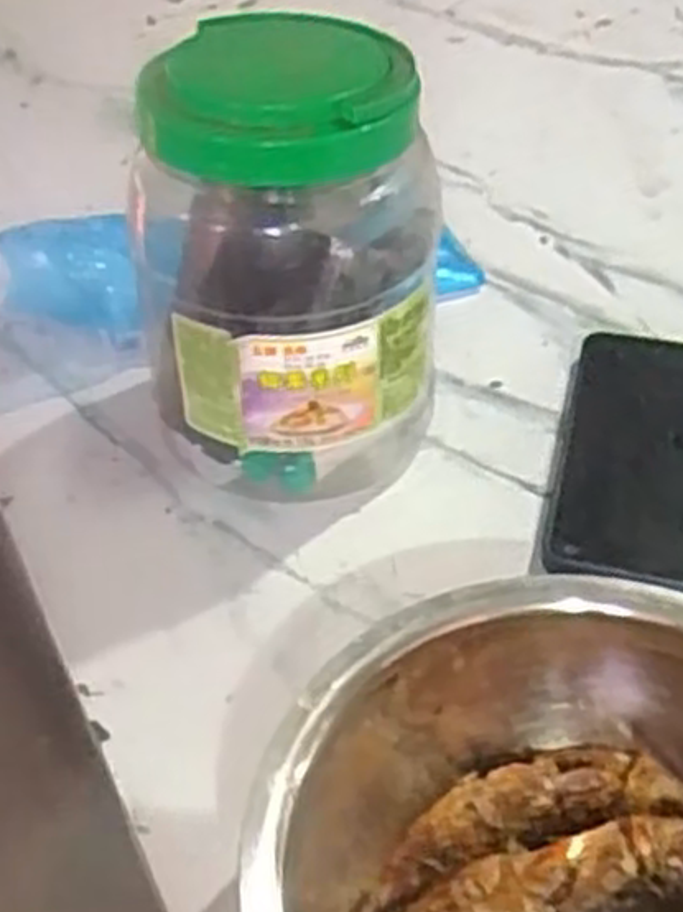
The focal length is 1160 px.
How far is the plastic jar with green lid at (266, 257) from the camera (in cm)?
55.0
